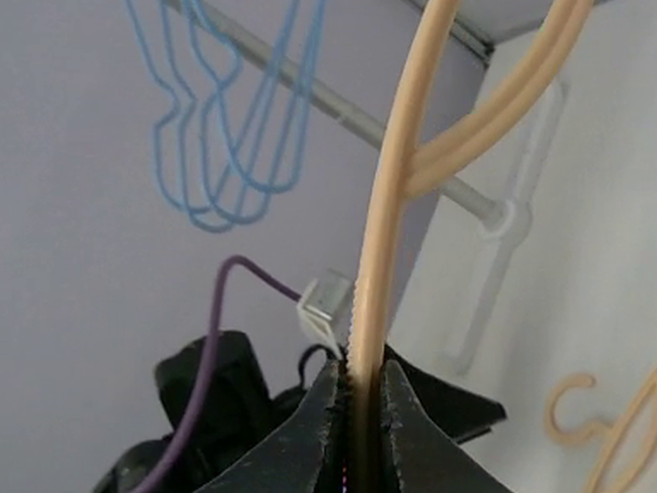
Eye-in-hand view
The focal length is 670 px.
point 475,408 camera depth - 18.5 inches
point 437,79 depth value - 39.7 inches
d_depth(point 50,413, point 280,478) - 26.5 inches
depth reading for point 168,185 - 32.3 inches
farther target (point 91,193, point 330,466) - point 91,193
